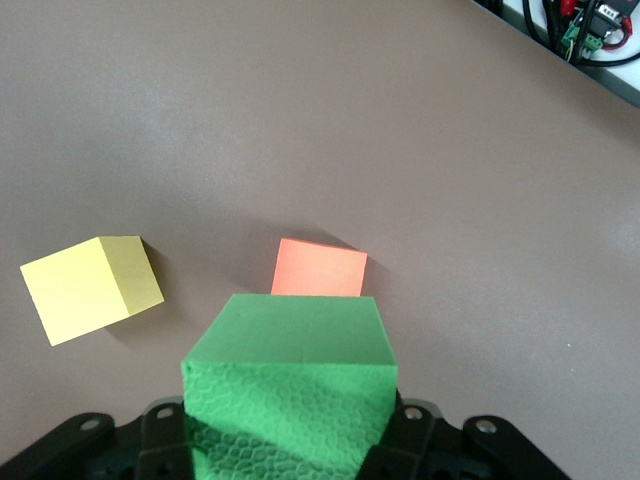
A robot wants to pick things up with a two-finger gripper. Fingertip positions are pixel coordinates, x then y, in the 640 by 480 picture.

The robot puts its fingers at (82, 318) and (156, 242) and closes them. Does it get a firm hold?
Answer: No

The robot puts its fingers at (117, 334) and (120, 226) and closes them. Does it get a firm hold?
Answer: Yes

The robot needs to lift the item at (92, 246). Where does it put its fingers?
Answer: [[76, 235], [119, 336]]

